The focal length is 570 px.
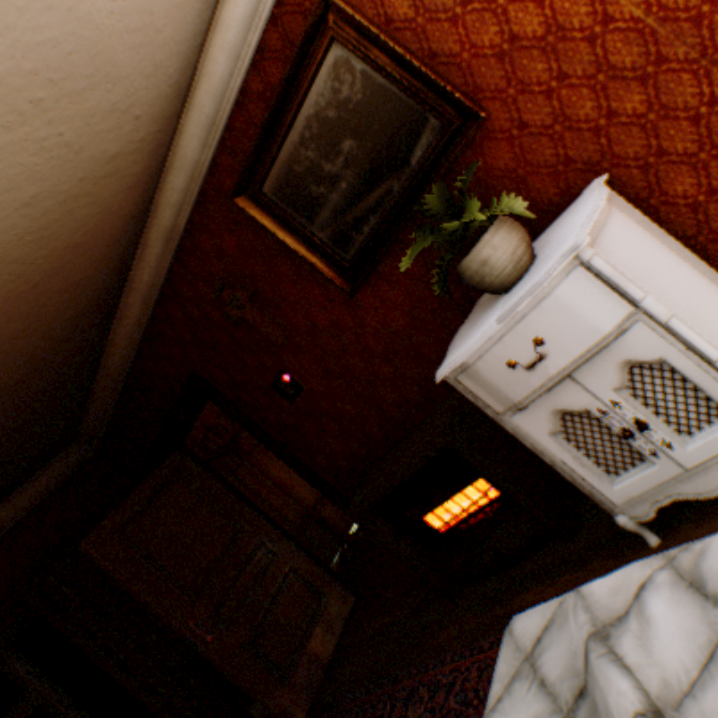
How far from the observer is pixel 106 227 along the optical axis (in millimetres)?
3472

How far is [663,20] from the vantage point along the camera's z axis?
2.04m

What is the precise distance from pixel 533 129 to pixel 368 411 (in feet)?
7.46

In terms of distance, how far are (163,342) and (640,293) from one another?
381cm

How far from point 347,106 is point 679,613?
2.59 metres

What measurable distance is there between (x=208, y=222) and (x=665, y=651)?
11.4 ft

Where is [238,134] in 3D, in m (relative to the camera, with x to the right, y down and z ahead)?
(-0.71, -1.34, 3.24)

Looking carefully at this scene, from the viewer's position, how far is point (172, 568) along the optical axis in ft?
16.9

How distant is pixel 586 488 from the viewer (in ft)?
8.54

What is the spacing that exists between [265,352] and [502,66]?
261 centimetres

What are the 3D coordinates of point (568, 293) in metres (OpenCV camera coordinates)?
(0.76, -0.25, 2.05)

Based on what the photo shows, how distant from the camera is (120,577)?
4.92 metres

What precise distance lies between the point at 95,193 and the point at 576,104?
2532 millimetres

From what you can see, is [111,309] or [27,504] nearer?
[111,309]

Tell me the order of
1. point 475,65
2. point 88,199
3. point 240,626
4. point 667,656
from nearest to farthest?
point 667,656 < point 475,65 < point 88,199 < point 240,626

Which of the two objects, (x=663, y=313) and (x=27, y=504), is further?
(x=27, y=504)

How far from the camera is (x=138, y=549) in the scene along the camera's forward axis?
16.7ft

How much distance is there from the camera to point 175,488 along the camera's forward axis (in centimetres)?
560

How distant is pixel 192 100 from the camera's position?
10.1 feet

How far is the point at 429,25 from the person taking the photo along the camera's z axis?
95.3 inches

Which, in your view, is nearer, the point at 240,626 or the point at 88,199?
the point at 88,199

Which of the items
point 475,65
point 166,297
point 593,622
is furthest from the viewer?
point 166,297

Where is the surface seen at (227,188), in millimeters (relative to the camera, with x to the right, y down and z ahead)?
(-831, -1097, 3511)
